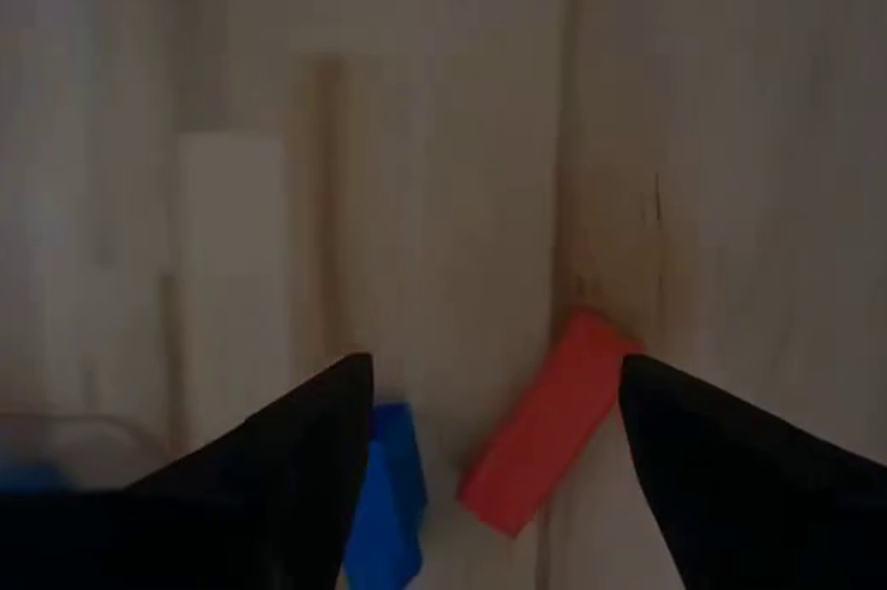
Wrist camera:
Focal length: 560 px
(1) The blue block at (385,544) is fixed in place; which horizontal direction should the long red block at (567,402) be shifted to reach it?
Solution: left
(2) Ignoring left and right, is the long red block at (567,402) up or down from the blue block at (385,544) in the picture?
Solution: up
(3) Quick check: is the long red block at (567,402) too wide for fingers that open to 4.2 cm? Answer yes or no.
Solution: no
